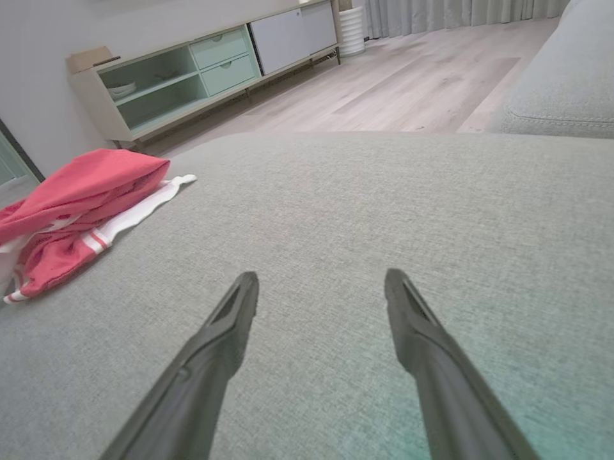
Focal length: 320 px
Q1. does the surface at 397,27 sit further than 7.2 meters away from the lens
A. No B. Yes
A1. A

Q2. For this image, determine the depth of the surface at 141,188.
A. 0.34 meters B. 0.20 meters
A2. A

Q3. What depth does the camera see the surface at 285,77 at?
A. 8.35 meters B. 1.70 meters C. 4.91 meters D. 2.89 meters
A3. D

